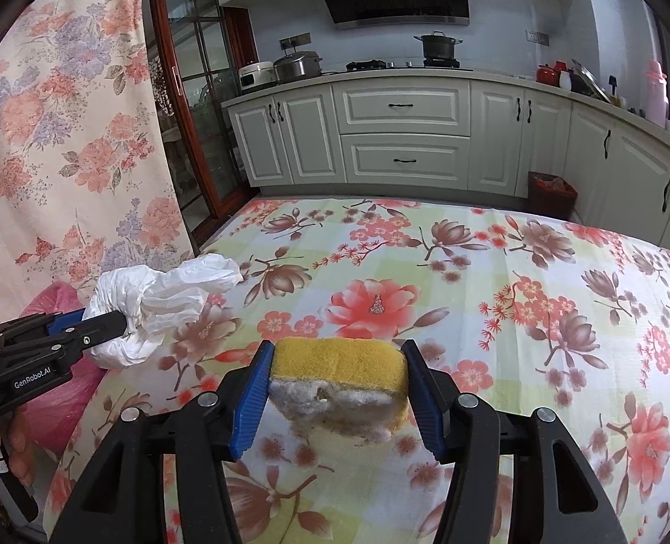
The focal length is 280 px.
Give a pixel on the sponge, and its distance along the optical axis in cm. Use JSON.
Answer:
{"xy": [341, 378], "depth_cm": 9.5}

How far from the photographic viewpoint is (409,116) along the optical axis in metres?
1.245

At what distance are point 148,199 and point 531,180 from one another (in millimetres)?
1570

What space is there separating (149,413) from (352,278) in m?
0.230

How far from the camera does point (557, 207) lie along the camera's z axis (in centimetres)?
100.0

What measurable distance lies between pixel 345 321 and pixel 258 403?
14.4 centimetres

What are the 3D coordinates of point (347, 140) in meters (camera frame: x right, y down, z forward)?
(0.068, -0.759, 1.458)

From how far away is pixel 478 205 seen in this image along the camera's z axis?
56.11 inches

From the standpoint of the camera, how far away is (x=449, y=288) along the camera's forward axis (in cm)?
22.9

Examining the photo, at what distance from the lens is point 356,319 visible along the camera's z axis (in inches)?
8.79

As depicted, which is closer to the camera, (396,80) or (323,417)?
(323,417)

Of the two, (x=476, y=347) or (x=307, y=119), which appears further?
(x=307, y=119)

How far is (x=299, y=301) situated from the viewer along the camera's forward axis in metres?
0.251

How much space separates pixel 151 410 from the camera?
179mm

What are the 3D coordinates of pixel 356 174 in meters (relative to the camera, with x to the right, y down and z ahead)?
(0.125, -0.589, 1.590)

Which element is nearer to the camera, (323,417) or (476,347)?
(323,417)

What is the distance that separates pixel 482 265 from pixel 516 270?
3.7 cm

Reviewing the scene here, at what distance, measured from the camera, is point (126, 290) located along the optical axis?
147 millimetres
